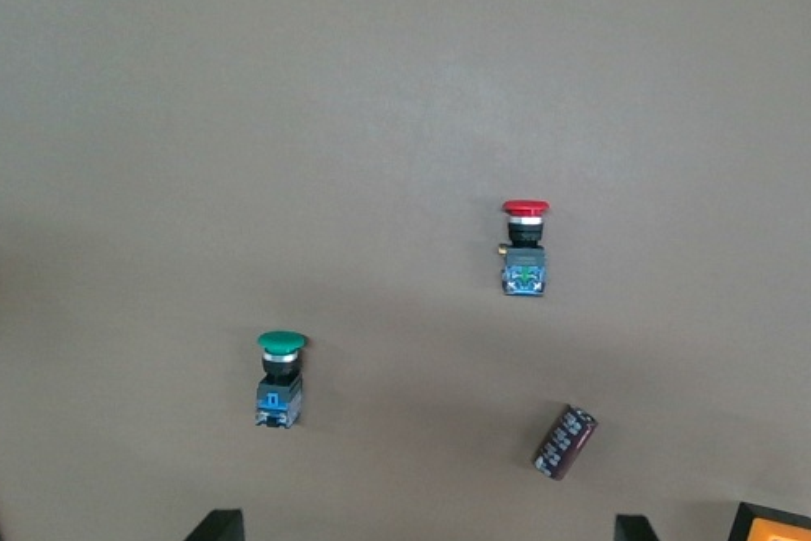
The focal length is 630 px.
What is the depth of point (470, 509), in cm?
58.3
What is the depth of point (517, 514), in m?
0.58
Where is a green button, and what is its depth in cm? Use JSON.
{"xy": [280, 343], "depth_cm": 52.7}
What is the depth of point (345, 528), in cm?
58.8
